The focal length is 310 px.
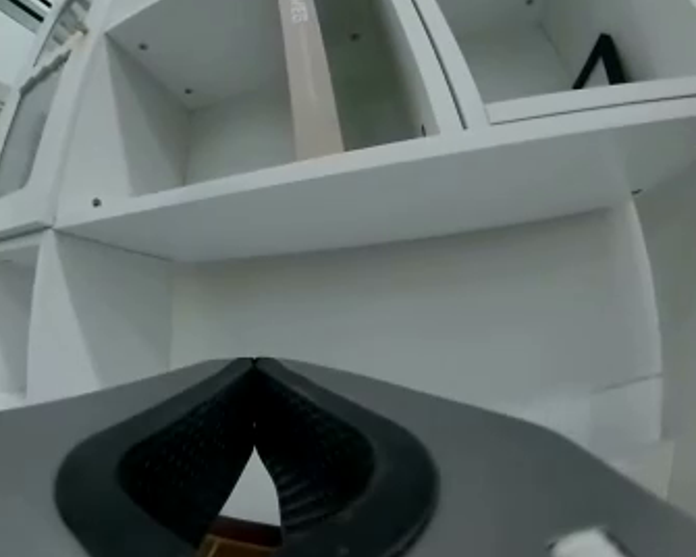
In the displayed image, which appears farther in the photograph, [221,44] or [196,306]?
[196,306]

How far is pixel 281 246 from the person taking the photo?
42.5 cm

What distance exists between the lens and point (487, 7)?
381 millimetres

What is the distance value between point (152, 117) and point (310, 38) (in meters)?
0.332

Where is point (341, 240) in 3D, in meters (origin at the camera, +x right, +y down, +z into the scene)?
(-0.007, -0.050, 0.418)

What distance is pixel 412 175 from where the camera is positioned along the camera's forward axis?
8.85 inches

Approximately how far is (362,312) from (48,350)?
400mm

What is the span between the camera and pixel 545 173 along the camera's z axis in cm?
25.2

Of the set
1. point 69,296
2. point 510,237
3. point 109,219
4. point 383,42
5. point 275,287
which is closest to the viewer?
point 109,219

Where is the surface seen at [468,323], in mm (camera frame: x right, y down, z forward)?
(161, 62, 440)

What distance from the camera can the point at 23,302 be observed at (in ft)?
1.272

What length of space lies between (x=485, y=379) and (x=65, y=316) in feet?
1.721

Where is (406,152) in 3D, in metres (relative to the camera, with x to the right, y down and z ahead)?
(0.041, -0.080, 0.200)

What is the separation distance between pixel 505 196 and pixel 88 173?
1.580 feet

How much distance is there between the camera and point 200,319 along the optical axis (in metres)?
0.504

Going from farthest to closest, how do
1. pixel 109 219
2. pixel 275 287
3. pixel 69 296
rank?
1. pixel 275 287
2. pixel 69 296
3. pixel 109 219

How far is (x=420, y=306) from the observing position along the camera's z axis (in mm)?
453

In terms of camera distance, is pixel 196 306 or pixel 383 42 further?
pixel 196 306

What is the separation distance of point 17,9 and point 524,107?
288.7 centimetres

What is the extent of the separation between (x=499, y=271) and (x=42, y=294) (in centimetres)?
56.0

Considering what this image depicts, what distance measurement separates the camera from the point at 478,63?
0.434 meters

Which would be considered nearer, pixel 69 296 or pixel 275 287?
pixel 69 296

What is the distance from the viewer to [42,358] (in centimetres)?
24.2
